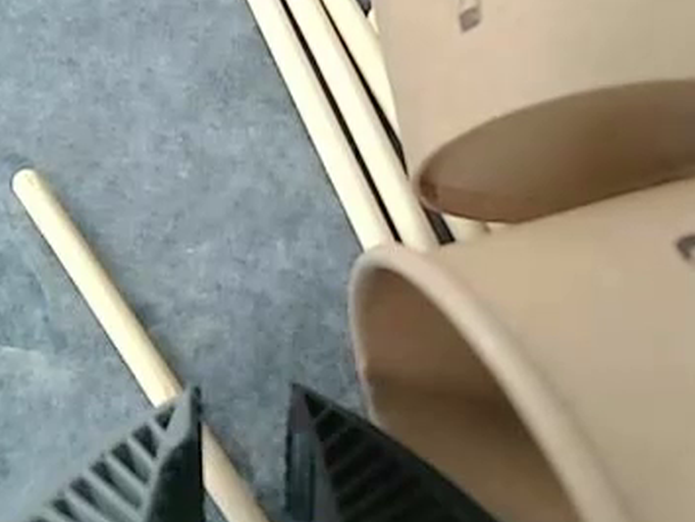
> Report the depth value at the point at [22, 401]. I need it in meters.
~0.147 meters
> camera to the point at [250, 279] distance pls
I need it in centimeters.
~15.5 centimeters
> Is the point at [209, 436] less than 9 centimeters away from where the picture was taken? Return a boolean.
false
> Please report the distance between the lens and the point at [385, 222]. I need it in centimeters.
~15.6 centimeters
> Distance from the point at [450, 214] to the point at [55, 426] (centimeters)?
~7.4 centimeters
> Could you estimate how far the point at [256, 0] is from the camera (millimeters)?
~168 millimeters
